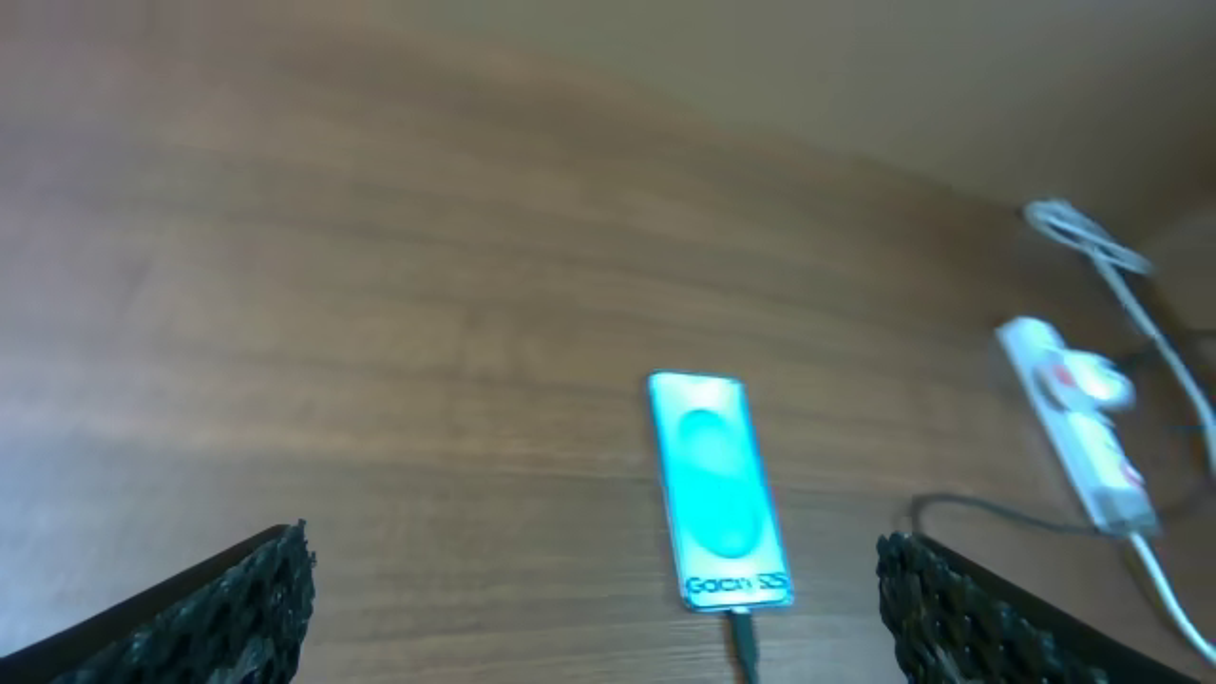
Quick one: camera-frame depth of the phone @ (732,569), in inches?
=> 13.7 in.
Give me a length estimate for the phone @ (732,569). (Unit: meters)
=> 0.143 m.
